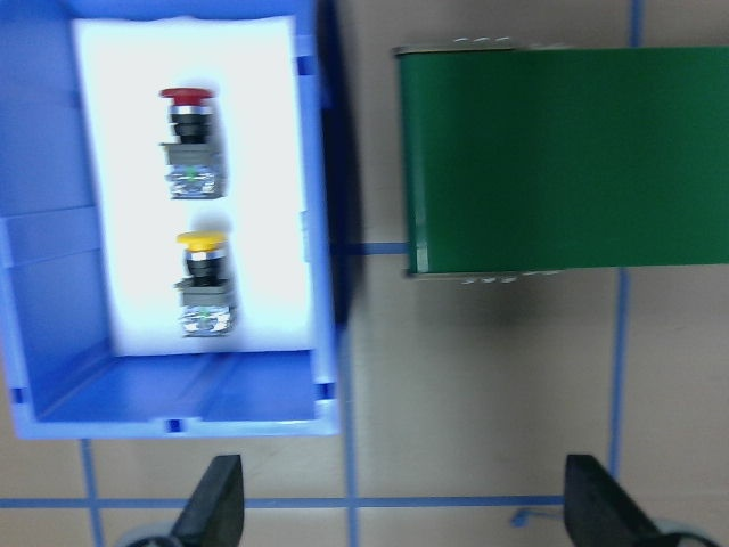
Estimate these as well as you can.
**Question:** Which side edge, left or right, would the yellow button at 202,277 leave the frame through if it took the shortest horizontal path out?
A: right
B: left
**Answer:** B: left

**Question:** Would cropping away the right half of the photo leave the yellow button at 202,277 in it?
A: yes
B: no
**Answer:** A: yes

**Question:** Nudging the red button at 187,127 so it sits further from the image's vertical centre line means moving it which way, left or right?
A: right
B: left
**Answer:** B: left

